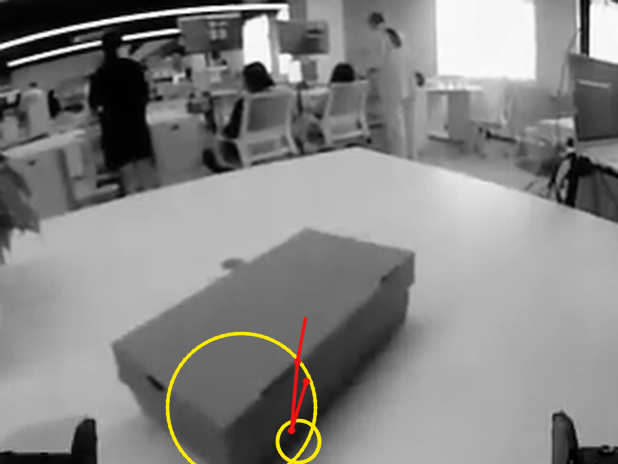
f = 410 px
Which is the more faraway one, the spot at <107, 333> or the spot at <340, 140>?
spot at <340, 140>
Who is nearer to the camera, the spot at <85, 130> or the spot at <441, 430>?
spot at <441, 430>
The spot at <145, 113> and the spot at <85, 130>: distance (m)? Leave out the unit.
0.524
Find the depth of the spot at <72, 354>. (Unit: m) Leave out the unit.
0.449
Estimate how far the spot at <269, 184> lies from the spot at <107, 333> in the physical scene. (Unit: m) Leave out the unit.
0.650
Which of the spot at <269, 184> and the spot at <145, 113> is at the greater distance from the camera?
spot at <145, 113>
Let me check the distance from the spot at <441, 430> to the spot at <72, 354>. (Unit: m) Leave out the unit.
0.445
